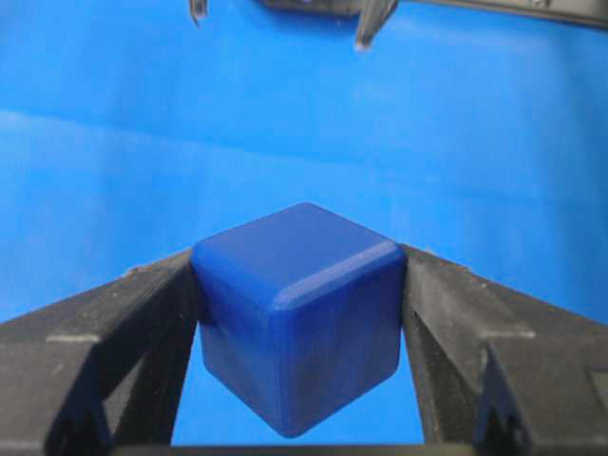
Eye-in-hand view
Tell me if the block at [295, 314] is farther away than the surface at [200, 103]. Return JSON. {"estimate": false}
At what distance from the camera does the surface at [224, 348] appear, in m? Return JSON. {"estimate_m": 0.153}
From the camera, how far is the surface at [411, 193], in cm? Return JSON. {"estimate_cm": 52.5}
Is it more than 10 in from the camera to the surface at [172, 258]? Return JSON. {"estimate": false}
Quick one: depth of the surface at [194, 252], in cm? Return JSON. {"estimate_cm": 14.8}
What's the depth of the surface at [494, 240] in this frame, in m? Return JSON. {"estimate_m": 0.509}
